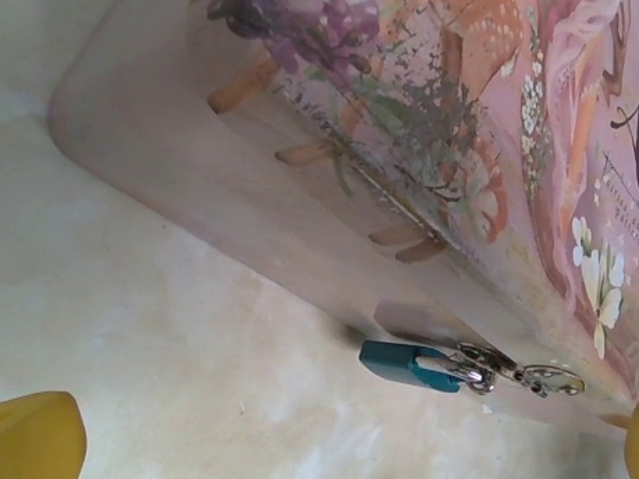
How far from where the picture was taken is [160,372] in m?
0.149

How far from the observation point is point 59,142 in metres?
0.130

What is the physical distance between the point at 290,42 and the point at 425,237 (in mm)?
40

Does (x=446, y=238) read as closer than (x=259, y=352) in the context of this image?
Yes

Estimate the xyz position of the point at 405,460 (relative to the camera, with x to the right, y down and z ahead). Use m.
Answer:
(0.034, 0.087, 0.216)

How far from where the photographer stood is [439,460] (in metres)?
0.230

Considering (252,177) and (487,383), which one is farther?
(487,383)

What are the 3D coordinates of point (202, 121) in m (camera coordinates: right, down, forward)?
(-0.018, -0.018, 0.084)

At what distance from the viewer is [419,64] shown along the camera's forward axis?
0.287 ft

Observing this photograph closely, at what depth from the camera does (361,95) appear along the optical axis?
0.078 m

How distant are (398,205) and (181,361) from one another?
0.092 meters

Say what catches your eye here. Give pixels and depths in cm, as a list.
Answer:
- pink illustrated tin (513,95): 10.9 cm
- tiny blue padlock (405,365): 16.7 cm

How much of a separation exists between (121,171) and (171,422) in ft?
0.228

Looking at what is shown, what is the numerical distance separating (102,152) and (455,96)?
2.99 inches

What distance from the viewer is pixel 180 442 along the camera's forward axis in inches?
6.02

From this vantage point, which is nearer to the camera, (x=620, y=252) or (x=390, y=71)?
(x=390, y=71)

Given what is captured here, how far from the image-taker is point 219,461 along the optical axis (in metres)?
0.160

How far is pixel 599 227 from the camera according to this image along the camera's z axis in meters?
0.140
